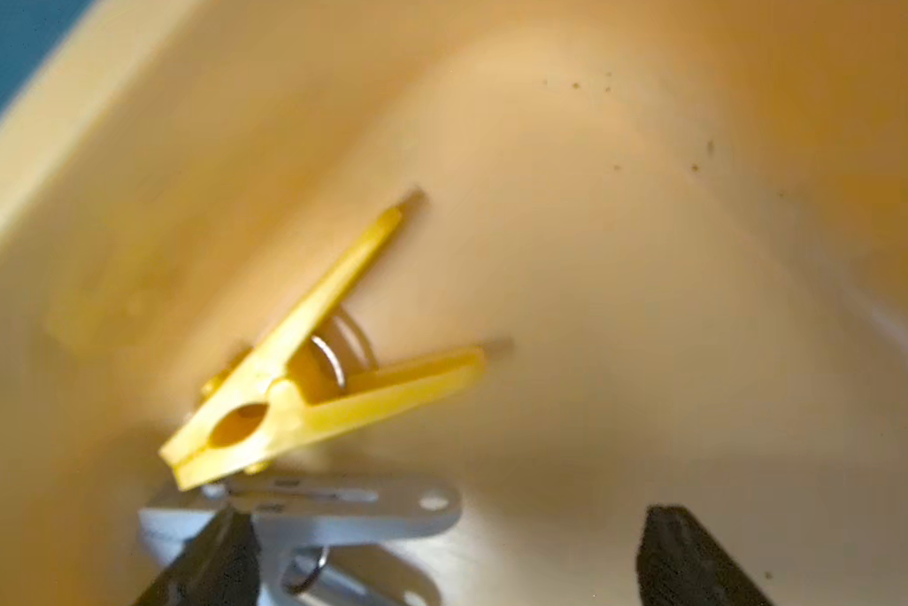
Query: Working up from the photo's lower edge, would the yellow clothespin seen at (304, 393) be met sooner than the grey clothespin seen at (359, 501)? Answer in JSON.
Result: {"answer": "no"}
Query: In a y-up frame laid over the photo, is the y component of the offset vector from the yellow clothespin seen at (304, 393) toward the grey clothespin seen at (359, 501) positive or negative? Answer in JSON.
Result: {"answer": "negative"}
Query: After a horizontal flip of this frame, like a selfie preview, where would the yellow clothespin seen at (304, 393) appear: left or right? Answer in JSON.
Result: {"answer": "right"}
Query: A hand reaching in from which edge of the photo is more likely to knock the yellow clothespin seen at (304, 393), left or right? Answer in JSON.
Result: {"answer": "left"}
